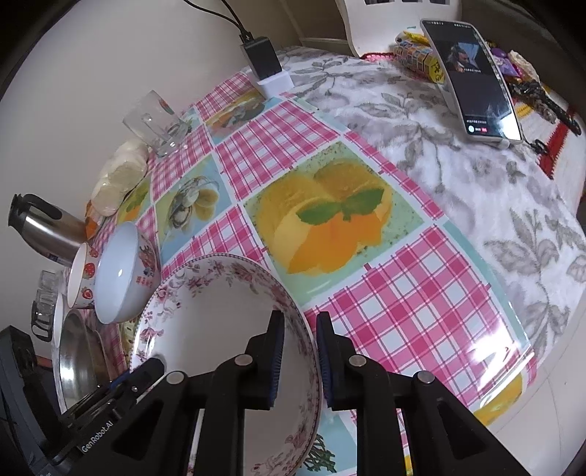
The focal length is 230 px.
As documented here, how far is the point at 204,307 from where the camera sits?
166mm

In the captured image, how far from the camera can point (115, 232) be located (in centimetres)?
20.6

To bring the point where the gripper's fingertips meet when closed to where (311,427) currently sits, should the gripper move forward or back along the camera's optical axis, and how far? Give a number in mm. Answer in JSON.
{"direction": "back", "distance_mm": 39}

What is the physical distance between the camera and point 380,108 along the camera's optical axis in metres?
0.194

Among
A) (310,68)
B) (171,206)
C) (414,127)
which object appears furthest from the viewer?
(310,68)

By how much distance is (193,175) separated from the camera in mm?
263

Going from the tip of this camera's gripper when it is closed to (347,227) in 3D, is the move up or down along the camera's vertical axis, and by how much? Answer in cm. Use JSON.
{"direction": "up", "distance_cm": 5.9}

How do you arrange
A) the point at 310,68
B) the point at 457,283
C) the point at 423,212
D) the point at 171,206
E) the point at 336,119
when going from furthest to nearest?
the point at 310,68, the point at 171,206, the point at 336,119, the point at 423,212, the point at 457,283

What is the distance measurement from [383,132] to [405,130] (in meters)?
0.023

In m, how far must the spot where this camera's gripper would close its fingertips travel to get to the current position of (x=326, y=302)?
0.029

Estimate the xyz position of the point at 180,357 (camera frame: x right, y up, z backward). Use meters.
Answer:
(-0.101, -0.086, -0.163)

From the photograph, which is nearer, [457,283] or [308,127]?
[457,283]

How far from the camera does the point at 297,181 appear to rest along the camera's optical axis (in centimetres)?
19.4

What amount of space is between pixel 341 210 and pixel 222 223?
114mm

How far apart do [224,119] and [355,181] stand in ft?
0.825

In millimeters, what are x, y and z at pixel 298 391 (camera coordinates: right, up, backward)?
(1, -76, -113)

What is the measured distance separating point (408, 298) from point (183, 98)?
610mm

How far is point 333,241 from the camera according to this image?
164 mm

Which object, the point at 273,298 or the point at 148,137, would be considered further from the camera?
the point at 148,137

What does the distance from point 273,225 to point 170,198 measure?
0.181m

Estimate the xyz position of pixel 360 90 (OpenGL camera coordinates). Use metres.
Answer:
(0.079, 0.211, -0.217)

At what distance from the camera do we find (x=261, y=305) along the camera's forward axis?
14.4cm

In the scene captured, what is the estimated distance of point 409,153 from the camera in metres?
0.166

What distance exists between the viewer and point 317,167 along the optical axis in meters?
0.193

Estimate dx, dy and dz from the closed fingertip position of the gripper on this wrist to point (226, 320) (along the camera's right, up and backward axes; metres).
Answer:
(-0.053, -0.009, -0.025)

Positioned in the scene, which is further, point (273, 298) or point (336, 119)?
point (336, 119)

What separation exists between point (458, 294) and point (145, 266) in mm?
256
